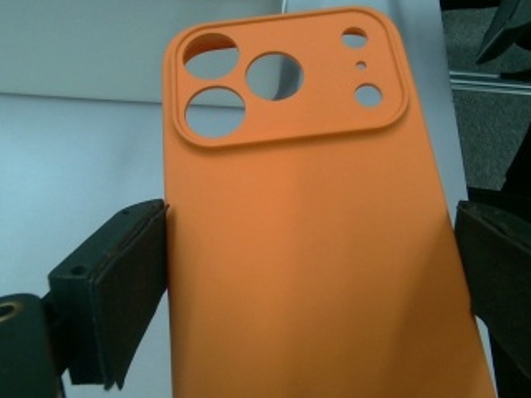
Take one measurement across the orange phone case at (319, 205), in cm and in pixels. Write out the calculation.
Real size ≈ 6.5 cm
Opposite edges: (169, 212), (443, 201)
Size in the image = √((443 − 169)² + (212 − 201)²) = 274 px
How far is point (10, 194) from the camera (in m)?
0.240
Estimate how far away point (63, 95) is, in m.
0.277
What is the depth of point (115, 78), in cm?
25.4
